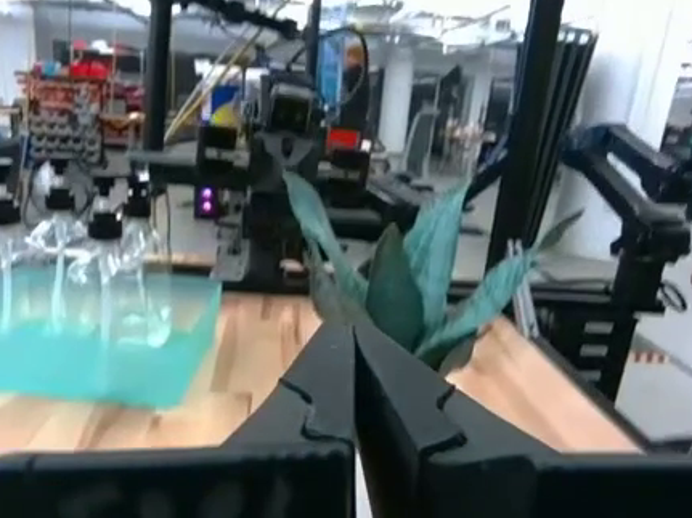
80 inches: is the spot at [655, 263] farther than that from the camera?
No.
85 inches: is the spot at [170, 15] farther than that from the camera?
No.
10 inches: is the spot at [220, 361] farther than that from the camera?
Yes.
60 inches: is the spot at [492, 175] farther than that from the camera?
No.
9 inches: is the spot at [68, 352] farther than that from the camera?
Yes.
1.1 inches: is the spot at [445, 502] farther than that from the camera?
Yes.
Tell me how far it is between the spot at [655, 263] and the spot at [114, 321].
Approximately 29.5 inches.
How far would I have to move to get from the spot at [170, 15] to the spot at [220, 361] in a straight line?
Approximately 29.6 inches.
